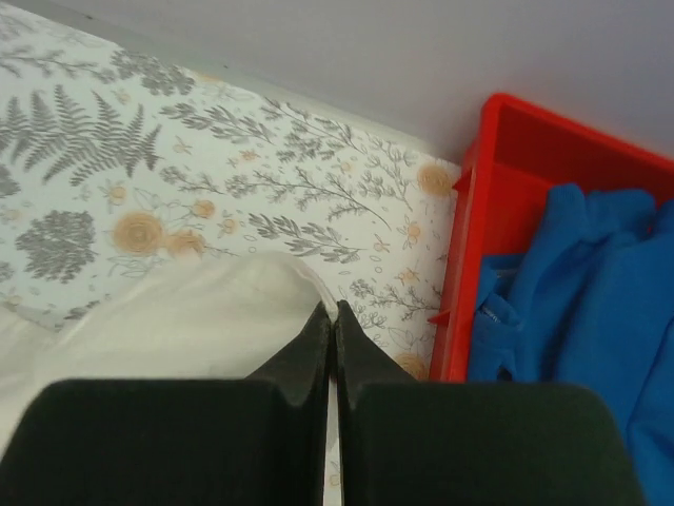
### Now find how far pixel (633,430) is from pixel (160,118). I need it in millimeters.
about 473 mm

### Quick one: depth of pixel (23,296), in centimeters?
about 31.3 cm

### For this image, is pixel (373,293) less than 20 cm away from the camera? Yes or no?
no

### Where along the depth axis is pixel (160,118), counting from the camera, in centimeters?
about 38.7 cm

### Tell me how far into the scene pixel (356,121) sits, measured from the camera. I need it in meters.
about 0.438 m

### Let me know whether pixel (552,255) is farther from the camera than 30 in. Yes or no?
no

